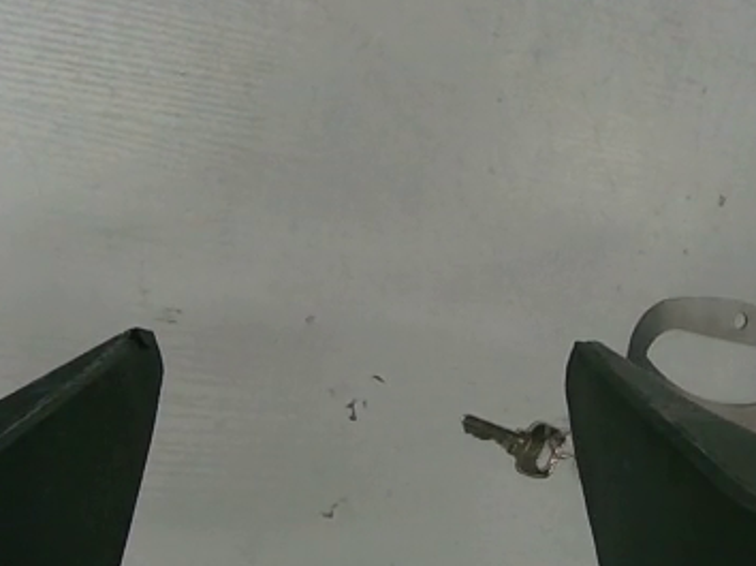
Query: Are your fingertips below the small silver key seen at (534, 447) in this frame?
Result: No.
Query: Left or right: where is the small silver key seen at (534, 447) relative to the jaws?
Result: Right.
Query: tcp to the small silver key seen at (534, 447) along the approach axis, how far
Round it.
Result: 4 inches.
